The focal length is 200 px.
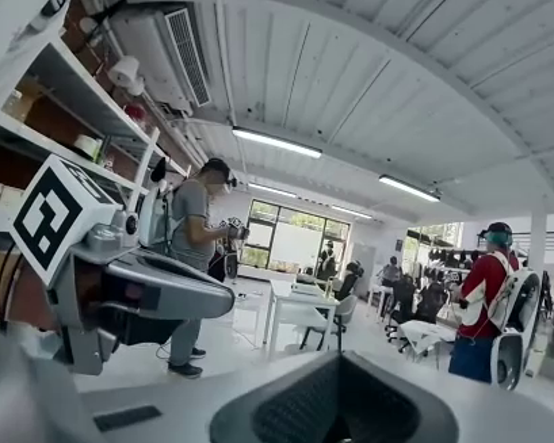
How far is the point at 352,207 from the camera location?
182.68 inches

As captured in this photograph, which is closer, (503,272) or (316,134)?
(503,272)

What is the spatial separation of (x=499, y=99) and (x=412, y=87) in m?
0.822

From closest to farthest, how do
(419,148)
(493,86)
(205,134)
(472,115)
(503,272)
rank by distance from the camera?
(503,272), (493,86), (472,115), (419,148), (205,134)

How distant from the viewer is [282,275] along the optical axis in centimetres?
469.4

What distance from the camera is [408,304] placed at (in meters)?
2.675

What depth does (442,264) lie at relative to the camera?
3068 mm

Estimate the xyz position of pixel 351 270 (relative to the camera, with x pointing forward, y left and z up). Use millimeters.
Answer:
(2954, -1139, -756)

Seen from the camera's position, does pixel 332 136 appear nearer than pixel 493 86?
No

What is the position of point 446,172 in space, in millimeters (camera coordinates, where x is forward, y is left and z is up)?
(2459, -2554, 881)

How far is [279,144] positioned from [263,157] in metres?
1.664

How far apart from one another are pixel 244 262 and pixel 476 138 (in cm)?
486.2

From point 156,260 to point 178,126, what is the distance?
11.039ft

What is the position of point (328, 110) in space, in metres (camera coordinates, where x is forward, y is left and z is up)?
(2.328, -0.551, 1.368)

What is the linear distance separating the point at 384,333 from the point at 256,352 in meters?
2.307

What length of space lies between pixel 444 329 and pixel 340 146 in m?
2.870

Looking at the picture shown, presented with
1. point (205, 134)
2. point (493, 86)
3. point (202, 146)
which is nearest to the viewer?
point (493, 86)

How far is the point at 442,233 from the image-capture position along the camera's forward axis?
164.96 inches

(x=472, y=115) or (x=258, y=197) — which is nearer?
(x=472, y=115)

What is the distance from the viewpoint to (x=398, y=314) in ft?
8.867

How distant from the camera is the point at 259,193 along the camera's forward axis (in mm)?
4966

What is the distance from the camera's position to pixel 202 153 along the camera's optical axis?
12.795 feet

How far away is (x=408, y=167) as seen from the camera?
281.8 cm
